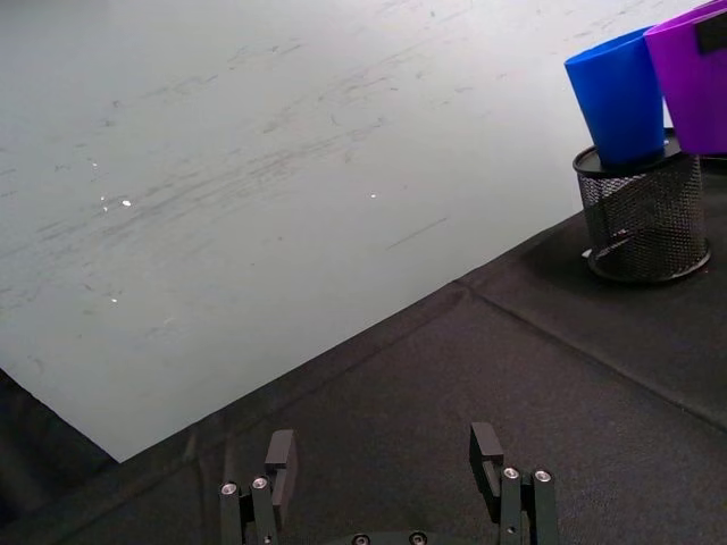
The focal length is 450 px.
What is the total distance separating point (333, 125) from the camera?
643 mm

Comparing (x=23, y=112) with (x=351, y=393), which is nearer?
(x=351, y=393)

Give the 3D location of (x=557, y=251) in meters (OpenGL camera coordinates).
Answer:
(0.189, 0.014, -0.438)

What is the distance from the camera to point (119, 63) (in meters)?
0.544

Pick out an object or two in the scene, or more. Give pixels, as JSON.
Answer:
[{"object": "black wire-mesh pen holder", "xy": [644, 221]}]

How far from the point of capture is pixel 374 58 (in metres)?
0.632

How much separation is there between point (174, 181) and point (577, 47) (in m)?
0.662

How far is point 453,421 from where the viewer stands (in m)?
0.303

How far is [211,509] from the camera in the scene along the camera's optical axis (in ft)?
1.039

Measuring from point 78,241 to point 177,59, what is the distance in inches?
10.70

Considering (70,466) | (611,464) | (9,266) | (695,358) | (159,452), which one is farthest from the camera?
(70,466)

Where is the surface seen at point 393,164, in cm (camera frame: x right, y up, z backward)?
(4.4, 15.6, -68.9)

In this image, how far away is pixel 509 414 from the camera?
0.952 ft

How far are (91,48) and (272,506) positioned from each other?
598mm

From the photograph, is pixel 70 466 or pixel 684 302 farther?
pixel 70 466

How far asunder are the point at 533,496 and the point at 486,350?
22.5 centimetres

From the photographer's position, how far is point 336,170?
66.5 cm

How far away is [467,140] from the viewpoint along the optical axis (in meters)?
0.713
